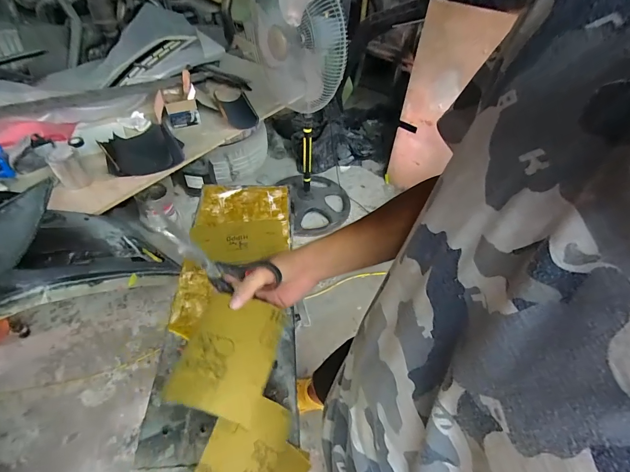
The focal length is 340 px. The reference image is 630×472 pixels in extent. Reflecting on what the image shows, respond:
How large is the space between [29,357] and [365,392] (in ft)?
4.950

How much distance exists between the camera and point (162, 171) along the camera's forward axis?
53.91 inches

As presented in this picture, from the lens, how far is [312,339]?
1341 mm

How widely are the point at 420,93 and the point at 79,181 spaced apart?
58.85 inches

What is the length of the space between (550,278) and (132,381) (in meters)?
1.398

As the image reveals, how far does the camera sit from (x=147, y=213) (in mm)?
1568

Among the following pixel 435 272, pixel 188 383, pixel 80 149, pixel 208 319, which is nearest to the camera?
pixel 435 272

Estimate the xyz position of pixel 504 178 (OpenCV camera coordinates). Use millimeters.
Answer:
(113, -34, 203)

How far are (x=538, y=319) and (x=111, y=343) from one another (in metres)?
1.576

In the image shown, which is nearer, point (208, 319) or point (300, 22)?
point (208, 319)

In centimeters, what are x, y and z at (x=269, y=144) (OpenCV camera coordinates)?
(-27.4, -54.7, 202.5)

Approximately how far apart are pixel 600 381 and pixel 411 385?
5.74 inches

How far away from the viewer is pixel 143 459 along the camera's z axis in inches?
20.14

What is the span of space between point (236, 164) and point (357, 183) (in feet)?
2.309

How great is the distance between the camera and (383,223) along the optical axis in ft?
1.462

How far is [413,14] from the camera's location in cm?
158.2

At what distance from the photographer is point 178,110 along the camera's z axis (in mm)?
1480

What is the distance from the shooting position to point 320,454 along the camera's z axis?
44.43 inches

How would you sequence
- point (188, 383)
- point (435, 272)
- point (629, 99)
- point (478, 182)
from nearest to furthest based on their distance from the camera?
point (629, 99) < point (478, 182) < point (435, 272) < point (188, 383)

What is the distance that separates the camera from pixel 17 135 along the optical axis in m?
1.435

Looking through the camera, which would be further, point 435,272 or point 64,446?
point 64,446

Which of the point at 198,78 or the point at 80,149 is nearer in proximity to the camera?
the point at 80,149

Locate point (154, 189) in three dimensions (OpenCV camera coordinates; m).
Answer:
(-0.769, -0.222, 1.623)
